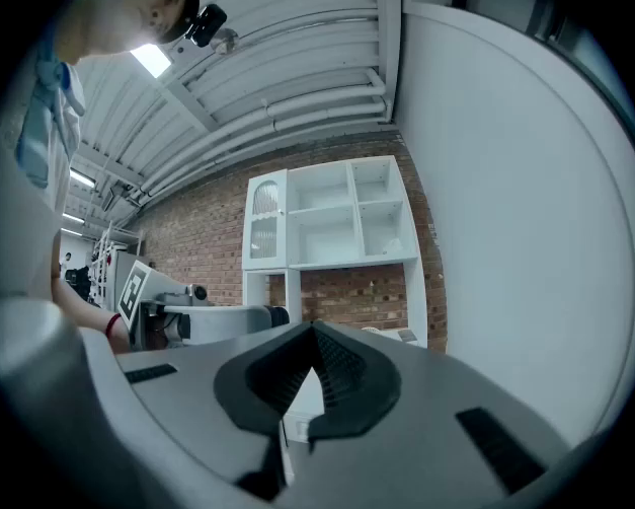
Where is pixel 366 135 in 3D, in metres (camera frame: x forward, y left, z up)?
(1.207, -0.473, 1.146)

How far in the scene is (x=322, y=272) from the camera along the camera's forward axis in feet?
3.58

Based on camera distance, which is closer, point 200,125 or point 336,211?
point 336,211

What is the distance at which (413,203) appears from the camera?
1024 millimetres

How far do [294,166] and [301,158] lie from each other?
0.11m

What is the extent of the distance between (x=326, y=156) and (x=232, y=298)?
1520mm

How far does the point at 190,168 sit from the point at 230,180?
2.020ft

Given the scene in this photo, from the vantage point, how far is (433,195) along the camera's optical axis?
0.91 meters

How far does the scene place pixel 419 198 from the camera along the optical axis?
1019 mm

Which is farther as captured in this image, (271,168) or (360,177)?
(271,168)

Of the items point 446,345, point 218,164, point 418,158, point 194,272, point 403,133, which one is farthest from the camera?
point 218,164

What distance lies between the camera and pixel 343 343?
0.258ft

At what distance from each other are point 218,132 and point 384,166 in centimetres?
148.4

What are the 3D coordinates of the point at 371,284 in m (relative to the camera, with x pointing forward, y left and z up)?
(1.010, -0.368, -0.207)

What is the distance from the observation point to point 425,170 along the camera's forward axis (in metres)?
0.93

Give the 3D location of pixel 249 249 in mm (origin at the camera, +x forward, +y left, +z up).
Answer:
(873, 408, 26)

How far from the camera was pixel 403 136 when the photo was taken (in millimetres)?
1104

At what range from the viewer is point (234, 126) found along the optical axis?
1.00m

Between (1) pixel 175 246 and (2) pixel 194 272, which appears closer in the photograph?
(2) pixel 194 272

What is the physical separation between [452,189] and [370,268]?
2.402 feet

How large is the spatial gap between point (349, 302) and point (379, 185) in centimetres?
88.8

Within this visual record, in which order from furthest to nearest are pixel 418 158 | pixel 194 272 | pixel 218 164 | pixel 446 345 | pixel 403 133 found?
pixel 218 164 > pixel 194 272 > pixel 403 133 > pixel 418 158 > pixel 446 345

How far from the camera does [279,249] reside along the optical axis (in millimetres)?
831
